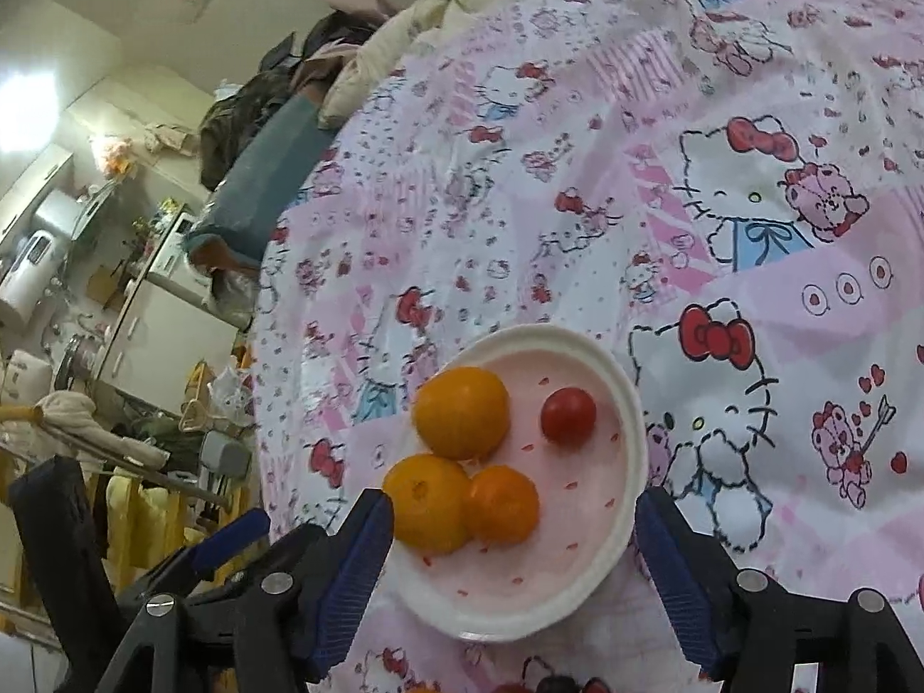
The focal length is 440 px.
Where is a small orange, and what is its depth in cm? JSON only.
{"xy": [462, 405], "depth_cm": 26.6}
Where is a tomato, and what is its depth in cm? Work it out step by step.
Pixel: (568, 412)
Opposite edges: (559, 444), (578, 388)
Apparent size = √((578 − 559)² + (444 − 388)²) = 59 px
Real size ≈ 3.4 cm
Distance from the camera = focal length × real size ÷ apparent size = 440 × 3.4 ÷ 59 = 25.4 cm
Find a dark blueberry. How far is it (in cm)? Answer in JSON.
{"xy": [557, 691], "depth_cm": 18.6}
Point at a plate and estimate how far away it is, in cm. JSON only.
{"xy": [478, 592], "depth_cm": 24.5}
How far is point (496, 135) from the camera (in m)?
0.41
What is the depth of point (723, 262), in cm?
22.4
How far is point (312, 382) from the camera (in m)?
0.41
